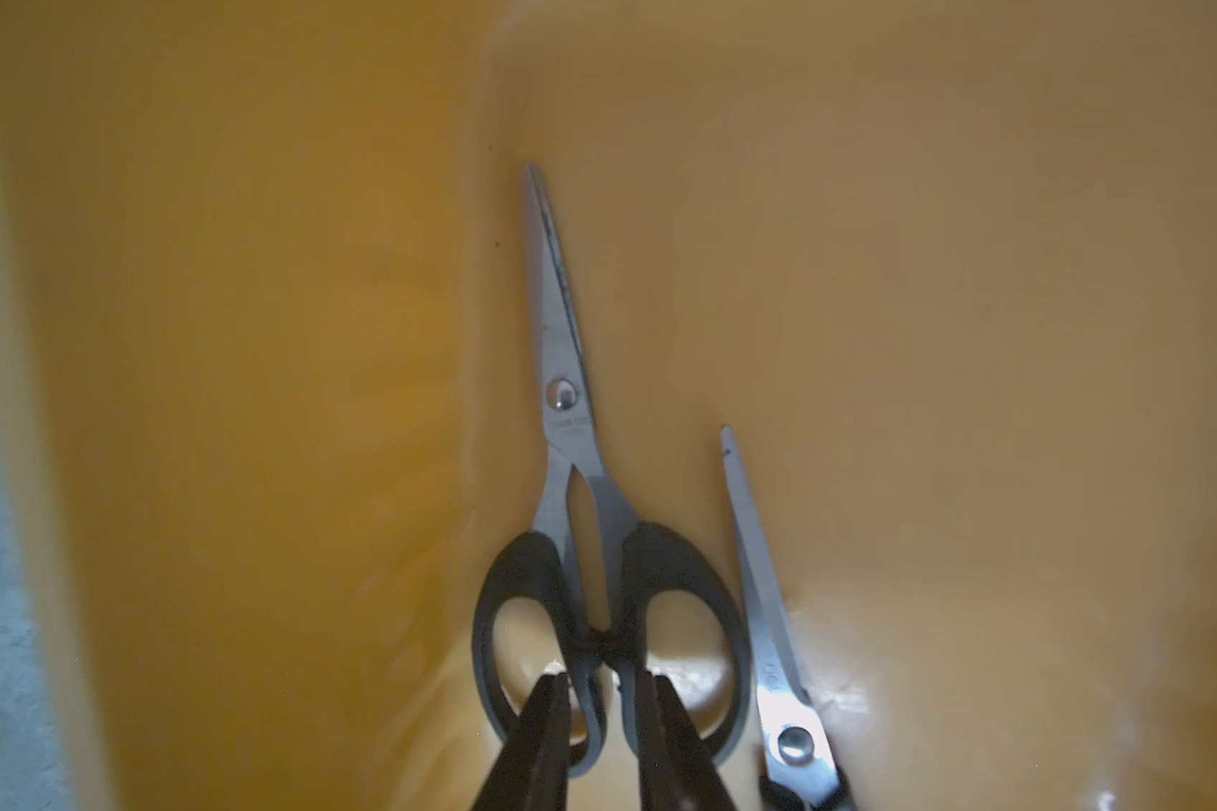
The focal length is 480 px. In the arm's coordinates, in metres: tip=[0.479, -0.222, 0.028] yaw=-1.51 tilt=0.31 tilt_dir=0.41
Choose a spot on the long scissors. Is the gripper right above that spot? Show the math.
Long scissors: at (655, 563)
Spot straight below the gripper: (615, 647)
Error right in the image ≈ 0.008 m
Error up in the image ≈ 0.019 m
Image right, in the arm's axes = (cos(yaw), sin(yaw)) = (cos(-1.51), sin(-1.51)) = (0.061, -0.998)
Image up, in the arm's axes = (-sin(yaw), cos(yaw)) = (0.998, 0.061)
Move = error right · image right + error up · image up = 0.008 · (0.061, -0.998) + 0.019 · (0.998, 0.061) = (0.019, -0.007) m
Goal = tip + move = (0.479, -0.222) + (0.019, -0.007) = (0.498, -0.229) m
Distance to move = √(0.019² + (-0.007)²) = 0.02025 m
Lined up (within 0.02 m)? 0.02025 ≥ 0.02, so no
